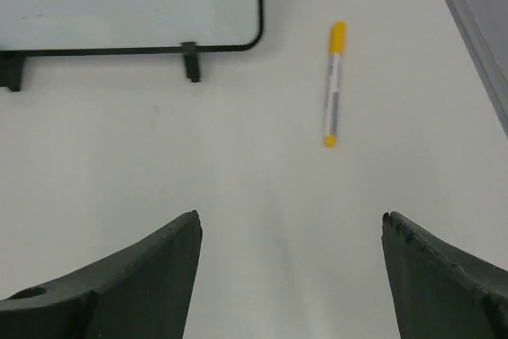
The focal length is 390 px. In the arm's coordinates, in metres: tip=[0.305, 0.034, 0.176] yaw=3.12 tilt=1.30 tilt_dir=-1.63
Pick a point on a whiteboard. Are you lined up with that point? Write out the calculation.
Whiteboard: pixel (5, 3)
Where the gripper would land if lowered vertically: (266, 282)
Offset right in the picture ≈ -0.212 m
Offset up in the picture ≈ 0.198 m
Picture right, in the arm's axes = (cos(yaw), sin(yaw)) = (cos(3.12), sin(3.12)) = (-1.000, 0.022)
Picture up, in the arm's axes = (-sin(yaw), cos(yaw)) = (-0.022, -1.000)
Move = offset right × picture right + offset up × picture up = -0.212 × (-1.000, 0.022) + 0.198 × (-0.022, -1.000) = (0.208, -0.203) m
Goal = tip + move = (0.305, 0.034) + (0.208, -0.203) = (0.513, -0.169) m
Distance to move = √(0.208² + (-0.203)²) = 0.291 m
Lined up (within 0.02 m)? 0.291 ≥ 0.02, so no
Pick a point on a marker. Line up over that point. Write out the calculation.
Marker: pixel (340, 27)
Where the gripper would land if lowered vertically: (266, 282)
Offset right in the picture ≈ 0.067 m
Offset up in the picture ≈ 0.253 m
Picture right, in the arm's axes = (cos(yaw), sin(yaw)) = (cos(3.12), sin(3.12)) = (-1.000, 0.022)
Picture up, in the arm's axes = (-sin(yaw), cos(yaw)) = (-0.022, -1.000)
Move = offset right × picture right + offset up × picture up = 0.067 × (-1.000, 0.022) + 0.253 × (-0.022, -1.000) = (-0.073, -0.252) m
Goal = tip + move = (0.305, 0.034) + (-0.073, -0.252) = (0.232, -0.218) m
Distance to move = √((-0.073)² + (-0.252)²) = 0.262 m
Lined up already (within 0.02 m)? 0.262 ≥ 0.02, so no
